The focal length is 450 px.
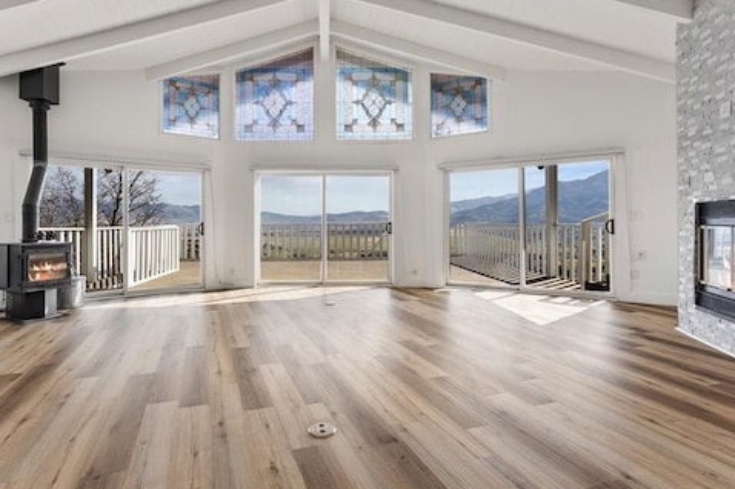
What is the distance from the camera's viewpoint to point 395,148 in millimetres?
7032

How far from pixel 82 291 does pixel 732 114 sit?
22.2 ft

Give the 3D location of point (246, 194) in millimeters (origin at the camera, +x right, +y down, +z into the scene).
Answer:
(-1872, -775, 6755)

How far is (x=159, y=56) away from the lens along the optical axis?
5738 millimetres

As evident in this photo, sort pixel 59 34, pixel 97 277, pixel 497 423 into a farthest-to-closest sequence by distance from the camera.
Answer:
pixel 97 277 > pixel 59 34 > pixel 497 423

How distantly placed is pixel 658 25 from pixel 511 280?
3.66 metres

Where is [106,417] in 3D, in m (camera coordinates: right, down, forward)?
(-1.34, 0.89, 2.24)

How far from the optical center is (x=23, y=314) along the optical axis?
444 cm

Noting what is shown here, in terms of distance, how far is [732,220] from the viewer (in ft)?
12.0

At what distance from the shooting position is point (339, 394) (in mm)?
2630

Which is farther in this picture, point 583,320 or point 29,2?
point 583,320

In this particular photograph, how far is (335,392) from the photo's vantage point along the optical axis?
104 inches

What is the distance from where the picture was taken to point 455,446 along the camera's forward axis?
6.73 ft

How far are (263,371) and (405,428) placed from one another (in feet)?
3.90

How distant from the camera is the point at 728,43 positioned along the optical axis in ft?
12.0

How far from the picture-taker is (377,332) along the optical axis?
13.5 ft

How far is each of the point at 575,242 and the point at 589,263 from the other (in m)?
0.35

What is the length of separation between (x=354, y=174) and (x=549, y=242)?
305 centimetres

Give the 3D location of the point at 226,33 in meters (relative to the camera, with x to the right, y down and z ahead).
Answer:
(-1.91, -2.85, 5.81)

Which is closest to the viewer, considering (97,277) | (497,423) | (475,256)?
(497,423)

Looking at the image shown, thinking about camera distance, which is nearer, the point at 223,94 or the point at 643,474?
the point at 643,474

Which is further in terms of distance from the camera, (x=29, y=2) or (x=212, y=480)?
(x=29, y=2)

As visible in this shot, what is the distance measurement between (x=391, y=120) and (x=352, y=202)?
1419mm
